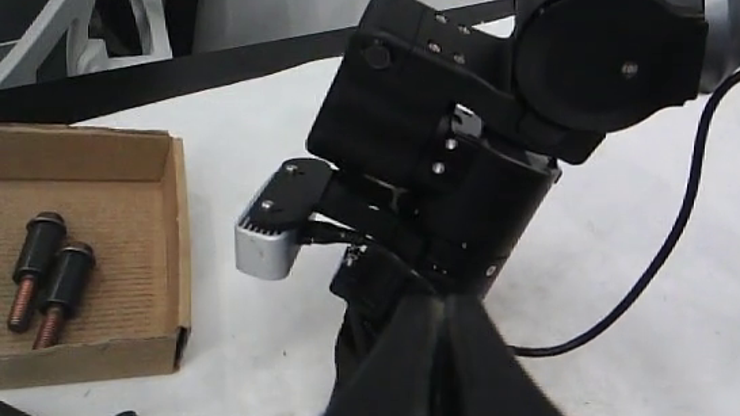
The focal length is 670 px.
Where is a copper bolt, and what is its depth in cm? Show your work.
Position in the image: (22, 305)
Edges: (15, 333), (31, 275)
Size in pixels = sqrt((31 - 15)^2 + (333 - 275)^2) = 60 px
True size: about 3.2 cm
Distance = focal length * true size / size in pixels = 670 * 3.2 / 60 = 35.7 cm
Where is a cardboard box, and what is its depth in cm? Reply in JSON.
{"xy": [115, 183], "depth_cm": 44.8}
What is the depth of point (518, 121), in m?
0.259
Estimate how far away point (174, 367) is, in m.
0.361
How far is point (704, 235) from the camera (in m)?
0.601
